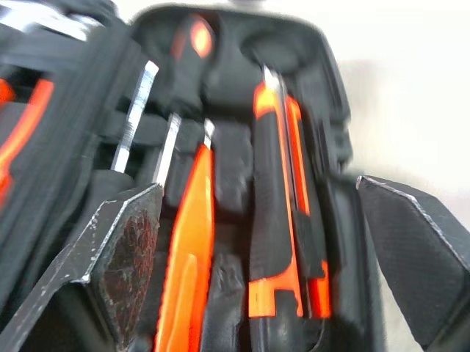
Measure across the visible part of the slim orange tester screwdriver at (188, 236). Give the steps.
True size ≈ 1.9 cm
Endpoints: (171, 234), (214, 241)
Size in pixels = sqrt((214 - 171)^2 + (241 - 234)^2) = 44 px
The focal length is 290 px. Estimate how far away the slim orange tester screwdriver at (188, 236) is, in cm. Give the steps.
Distance from the camera = focal length * true size / size in pixels = 290 * 1.9 / 44 = 12.5 cm
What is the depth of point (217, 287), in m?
0.120
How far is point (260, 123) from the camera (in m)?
0.160
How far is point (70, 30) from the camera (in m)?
0.189
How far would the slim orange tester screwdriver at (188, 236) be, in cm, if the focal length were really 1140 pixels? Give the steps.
Distance from the camera = focal length * true size / size in pixels = 1140 * 1.9 / 44 = 49.2 cm
